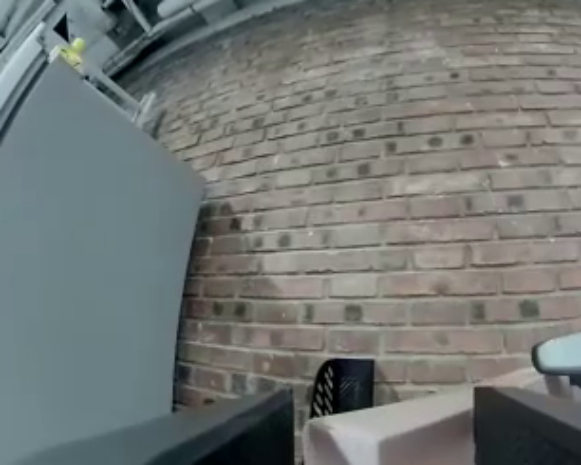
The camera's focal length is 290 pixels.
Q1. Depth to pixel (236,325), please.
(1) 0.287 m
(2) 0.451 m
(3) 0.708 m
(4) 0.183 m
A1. 3

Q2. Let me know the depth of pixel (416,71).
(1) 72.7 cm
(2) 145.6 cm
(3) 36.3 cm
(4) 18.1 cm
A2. 1

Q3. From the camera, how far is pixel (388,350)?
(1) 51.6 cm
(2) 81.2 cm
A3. 1

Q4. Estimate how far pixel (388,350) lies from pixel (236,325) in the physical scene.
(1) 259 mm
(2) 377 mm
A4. 2

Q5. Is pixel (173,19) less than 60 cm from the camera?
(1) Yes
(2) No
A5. 2

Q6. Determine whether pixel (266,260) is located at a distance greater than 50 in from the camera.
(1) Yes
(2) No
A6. 2

